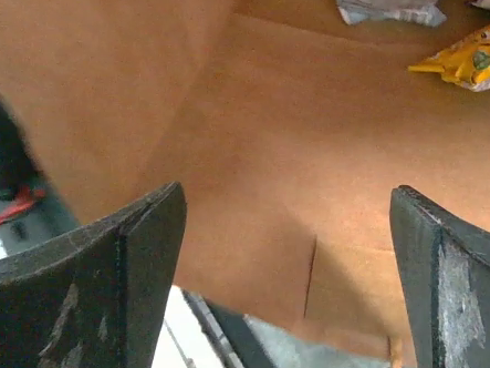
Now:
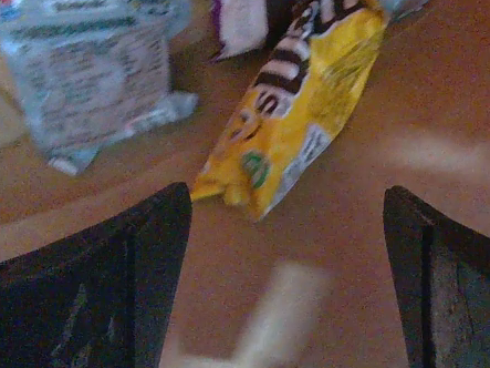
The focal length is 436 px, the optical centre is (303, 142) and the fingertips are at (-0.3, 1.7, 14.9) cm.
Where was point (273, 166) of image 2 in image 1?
out of view
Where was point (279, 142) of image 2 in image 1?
out of view
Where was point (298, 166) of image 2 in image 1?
out of view
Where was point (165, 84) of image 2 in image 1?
out of view
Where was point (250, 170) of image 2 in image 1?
[478, 59]
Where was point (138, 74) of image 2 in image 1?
out of view
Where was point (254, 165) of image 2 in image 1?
[482, 58]
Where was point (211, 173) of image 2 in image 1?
[439, 59]
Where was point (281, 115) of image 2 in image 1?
out of view
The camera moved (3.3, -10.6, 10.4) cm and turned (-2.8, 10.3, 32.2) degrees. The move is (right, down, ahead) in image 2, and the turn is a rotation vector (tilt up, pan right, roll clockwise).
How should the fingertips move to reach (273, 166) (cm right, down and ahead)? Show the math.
In image 1: out of view, so can't triangulate
Depth by eye ≈ 16.3 cm
Right of the camera = (x − centre x) × depth / focal length = (273 − 303) × 16.3 / 436 = -1.1 cm
Down from the camera = (y − centre y) × depth / focal length = (166 − 142) × 16.3 / 436 = 0.9 cm
Offset = (right, down, depth) − fingertips = (-1.1, 0.9, 16.3) − (-0.3, 1.7, 14.9) = (-0.8, -0.8, 1.4) cm
Would closing now pinch that exact spot? maybe
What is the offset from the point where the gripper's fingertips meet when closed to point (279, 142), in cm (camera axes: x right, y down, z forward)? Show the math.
In image 1: out of view, so can't triangulate
Depth by eye ≈ 16.5 cm
Right of the camera = (x − centre x) × depth / focal length = (279 − 303) × 16.5 / 436 = -0.9 cm
Down from the camera = (y − centre y) × depth / focal length = (142 − 142) × 16.5 / 436 = 0.0 cm
Offset = (right, down, depth) − fingertips = (-0.9, 0.0, 16.5) − (-0.3, 1.7, 14.9) = (-0.6, -1.7, 1.6) cm
Would closing now pinch that exact spot? no
